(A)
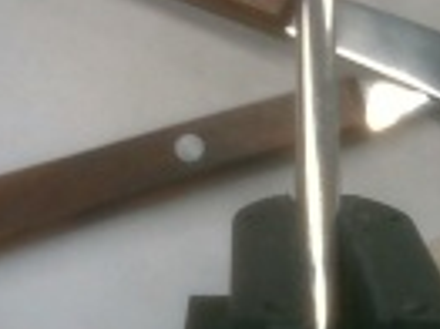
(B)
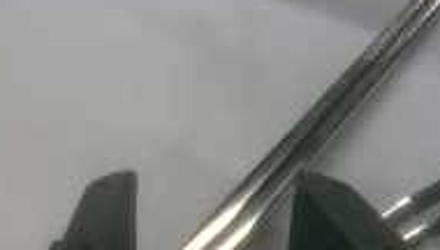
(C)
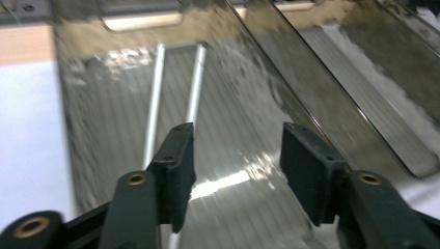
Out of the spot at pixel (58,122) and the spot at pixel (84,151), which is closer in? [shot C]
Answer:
spot at pixel (84,151)
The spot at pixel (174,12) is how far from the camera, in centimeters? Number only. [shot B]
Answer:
15.9
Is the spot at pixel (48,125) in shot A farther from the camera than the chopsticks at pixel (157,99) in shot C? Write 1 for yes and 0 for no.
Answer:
0
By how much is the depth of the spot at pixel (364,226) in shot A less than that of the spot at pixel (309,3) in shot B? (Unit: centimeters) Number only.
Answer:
5.9
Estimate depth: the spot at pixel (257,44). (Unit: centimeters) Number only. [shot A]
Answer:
16.8
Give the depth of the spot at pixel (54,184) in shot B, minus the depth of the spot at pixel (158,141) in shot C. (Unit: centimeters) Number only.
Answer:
-7.3
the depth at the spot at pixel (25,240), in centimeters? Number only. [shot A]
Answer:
16.0
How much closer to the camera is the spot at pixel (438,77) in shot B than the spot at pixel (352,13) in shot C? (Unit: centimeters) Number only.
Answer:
17.5
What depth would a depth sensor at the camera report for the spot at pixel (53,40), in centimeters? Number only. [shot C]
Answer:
15.9
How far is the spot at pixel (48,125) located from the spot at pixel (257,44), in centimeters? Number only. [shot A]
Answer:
5.1
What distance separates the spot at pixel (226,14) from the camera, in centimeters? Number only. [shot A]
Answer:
16.6
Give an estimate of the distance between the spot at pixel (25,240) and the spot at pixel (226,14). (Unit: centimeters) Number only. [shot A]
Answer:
6.7
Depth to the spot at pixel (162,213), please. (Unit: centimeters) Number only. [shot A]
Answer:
15.8
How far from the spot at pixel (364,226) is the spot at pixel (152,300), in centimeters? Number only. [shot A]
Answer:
7.0
